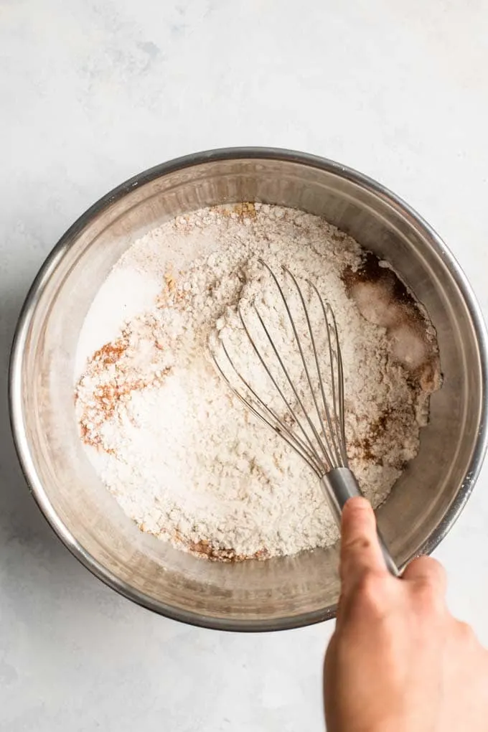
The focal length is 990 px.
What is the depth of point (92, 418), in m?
0.534
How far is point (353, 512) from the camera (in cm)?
40.4
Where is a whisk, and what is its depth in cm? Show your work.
Position in the image: (291, 391)
Edge pixels: (260, 259), (392, 573)
Apparent span = sqrt((392 - 260)**2 + (573 - 259)**2) = 341 px
Physical span ~ 18.4 cm
Distance = focal length * physical span / apparent span = 990 * 18.4 / 341 = 53.4 cm
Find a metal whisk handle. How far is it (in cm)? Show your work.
Position in the image: (339, 497)
Edge pixels: (329, 472), (397, 576)
Apparent span = sqrt((397 - 329)**2 + (576 - 472)**2) = 124 px
Physical span ~ 5.6 cm
Distance = focal length * physical span / apparent span = 990 * 5.6 / 124 = 44.7 cm
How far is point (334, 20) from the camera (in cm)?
55.7
